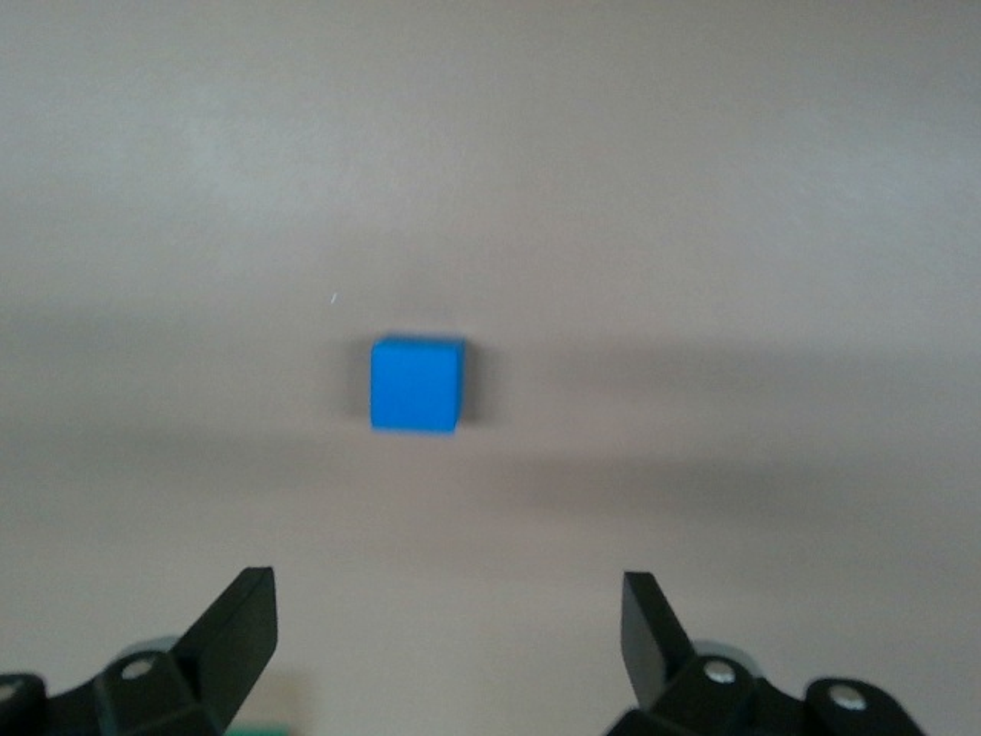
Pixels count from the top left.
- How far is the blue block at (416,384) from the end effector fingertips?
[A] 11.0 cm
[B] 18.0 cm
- [B]
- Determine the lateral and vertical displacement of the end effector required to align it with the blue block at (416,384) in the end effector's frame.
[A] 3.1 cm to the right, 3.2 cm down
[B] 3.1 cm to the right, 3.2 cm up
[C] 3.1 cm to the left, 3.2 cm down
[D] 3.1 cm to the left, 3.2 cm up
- [D]
